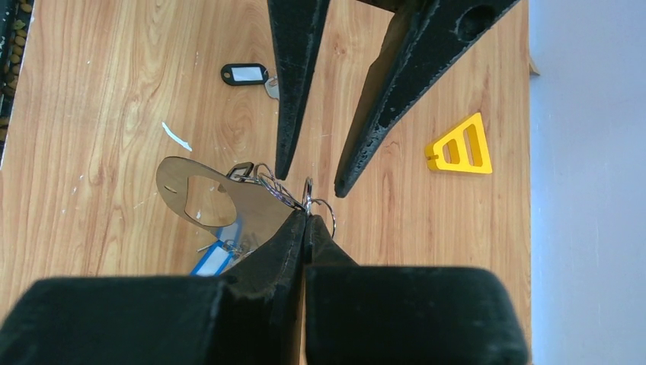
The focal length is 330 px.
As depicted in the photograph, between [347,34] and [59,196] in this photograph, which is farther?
[347,34]

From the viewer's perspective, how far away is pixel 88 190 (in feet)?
0.830

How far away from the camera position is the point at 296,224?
12.8 cm

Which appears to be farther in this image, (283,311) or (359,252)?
(359,252)

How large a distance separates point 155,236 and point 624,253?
0.632 meters

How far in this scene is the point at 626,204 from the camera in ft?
1.599

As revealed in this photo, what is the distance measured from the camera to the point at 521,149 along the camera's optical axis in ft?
1.915

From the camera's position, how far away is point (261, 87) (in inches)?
13.17

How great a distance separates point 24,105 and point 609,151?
2.390ft

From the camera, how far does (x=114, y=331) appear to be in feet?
0.101

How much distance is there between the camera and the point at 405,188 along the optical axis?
1.407 feet

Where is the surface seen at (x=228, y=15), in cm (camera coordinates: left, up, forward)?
(9.0, 16.4, 32.3)

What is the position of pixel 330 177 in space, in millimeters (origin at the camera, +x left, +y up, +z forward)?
(-13, 3, 370)

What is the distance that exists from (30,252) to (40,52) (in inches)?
5.90

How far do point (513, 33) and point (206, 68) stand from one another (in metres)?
0.579

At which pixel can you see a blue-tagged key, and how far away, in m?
[214, 260], 0.279 m

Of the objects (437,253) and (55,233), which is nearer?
(55,233)

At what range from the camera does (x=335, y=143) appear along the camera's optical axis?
37.7 centimetres
